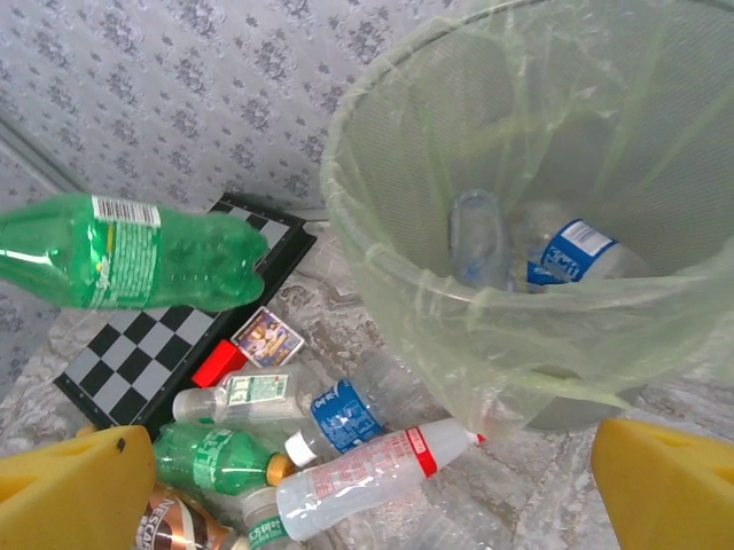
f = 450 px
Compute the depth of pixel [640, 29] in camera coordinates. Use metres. 0.30 metres.
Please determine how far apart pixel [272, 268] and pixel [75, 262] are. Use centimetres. 39 centimetres.
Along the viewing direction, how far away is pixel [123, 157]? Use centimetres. 71 centimetres.
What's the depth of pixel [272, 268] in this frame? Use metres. 0.59 metres.
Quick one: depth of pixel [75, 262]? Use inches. 8 inches.
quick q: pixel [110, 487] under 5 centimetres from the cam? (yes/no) No.
